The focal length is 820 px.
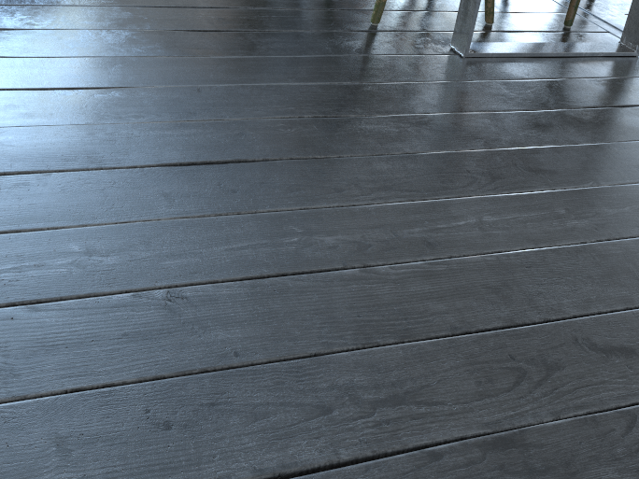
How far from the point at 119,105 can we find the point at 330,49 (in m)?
0.66

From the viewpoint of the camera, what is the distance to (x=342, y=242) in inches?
54.3

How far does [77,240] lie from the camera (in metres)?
1.28

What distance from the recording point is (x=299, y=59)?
2.03 metres

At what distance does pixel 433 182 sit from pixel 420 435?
2.11ft

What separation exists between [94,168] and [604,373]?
2.93 feet

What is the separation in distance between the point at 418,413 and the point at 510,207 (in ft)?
1.93

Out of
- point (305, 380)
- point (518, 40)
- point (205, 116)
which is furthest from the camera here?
point (518, 40)

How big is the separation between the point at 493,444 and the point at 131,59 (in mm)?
1239

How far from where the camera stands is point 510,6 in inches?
106

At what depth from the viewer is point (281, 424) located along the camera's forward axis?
1.04 meters

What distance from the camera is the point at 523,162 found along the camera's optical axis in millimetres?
1720

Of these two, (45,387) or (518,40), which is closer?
(45,387)

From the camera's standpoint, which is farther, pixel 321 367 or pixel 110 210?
pixel 110 210

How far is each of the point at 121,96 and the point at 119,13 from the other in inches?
20.4

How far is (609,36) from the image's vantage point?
2.55 metres

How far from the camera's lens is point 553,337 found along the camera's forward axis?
1257mm

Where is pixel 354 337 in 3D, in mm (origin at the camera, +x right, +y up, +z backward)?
(49, -134, -1190)

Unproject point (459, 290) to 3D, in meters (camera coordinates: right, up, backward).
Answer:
(0.22, -0.08, -1.32)

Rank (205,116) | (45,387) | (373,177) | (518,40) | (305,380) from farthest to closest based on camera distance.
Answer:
(518,40), (205,116), (373,177), (305,380), (45,387)

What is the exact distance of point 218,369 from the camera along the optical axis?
1105 mm

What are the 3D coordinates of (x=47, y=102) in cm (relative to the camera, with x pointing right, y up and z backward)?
(-55, 28, -164)

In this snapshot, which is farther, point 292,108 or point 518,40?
point 518,40
